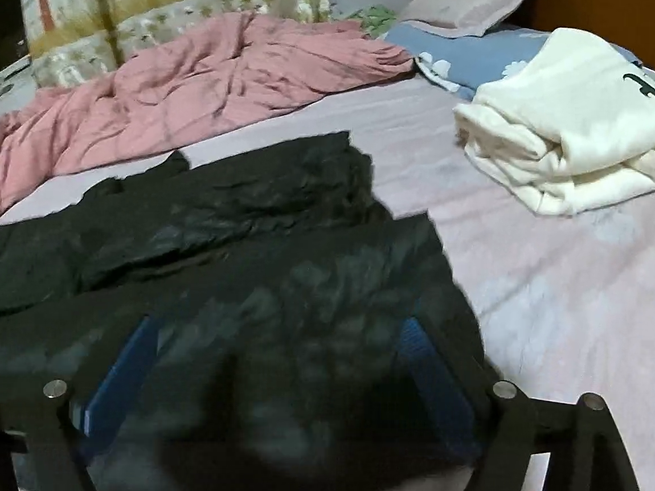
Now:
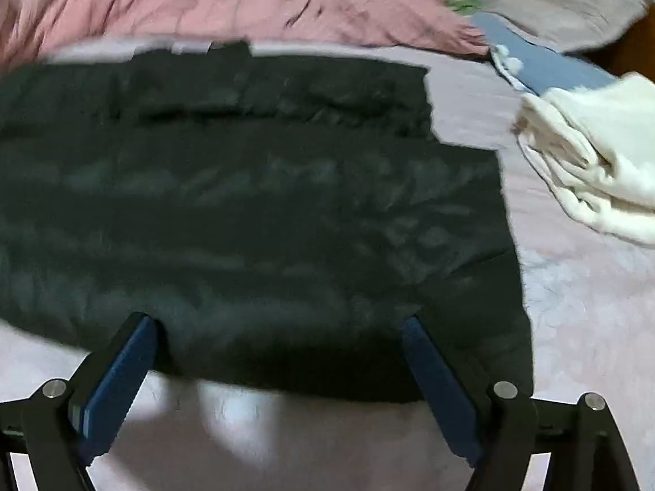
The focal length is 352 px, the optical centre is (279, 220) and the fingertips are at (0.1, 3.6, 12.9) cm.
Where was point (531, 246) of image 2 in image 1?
[500, 272]
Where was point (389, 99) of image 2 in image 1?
[315, 185]
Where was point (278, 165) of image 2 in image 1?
[221, 310]
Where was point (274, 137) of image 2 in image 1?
[213, 279]
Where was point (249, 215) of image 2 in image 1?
[206, 369]
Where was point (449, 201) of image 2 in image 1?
[387, 287]
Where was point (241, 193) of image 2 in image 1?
[196, 346]
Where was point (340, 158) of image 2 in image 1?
[274, 283]
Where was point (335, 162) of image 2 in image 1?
[270, 289]
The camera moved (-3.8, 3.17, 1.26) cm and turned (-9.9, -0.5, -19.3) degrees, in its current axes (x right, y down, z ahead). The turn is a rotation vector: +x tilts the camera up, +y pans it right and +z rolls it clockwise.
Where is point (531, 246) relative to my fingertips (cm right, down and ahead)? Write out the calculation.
Same point in image 1: (500, 272)
Lens distortion: too large to triangulate
Estimated depth: about 20.5 cm
Right of the camera: about 18.1 cm
Down from the camera: about 1.8 cm
Offset = (right, down, depth) - fingertips = (18.1, 1.8, 20.5) - (0.1, 3.6, 12.9) = (18.0, -1.8, 7.6) cm
Between the fingers? no
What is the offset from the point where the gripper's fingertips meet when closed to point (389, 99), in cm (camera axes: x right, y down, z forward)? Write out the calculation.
Same point in image 1: (315, 185)
Lens distortion: too large to triangulate
Estimated depth: about 25.3 cm
Right of the camera: about 8.5 cm
Down from the camera: about -9.5 cm
Offset = (right, down, depth) - fingertips = (8.5, -9.5, 25.3) - (0.1, 3.6, 12.9) = (8.4, -13.1, 12.4) cm
Between the fingers? no
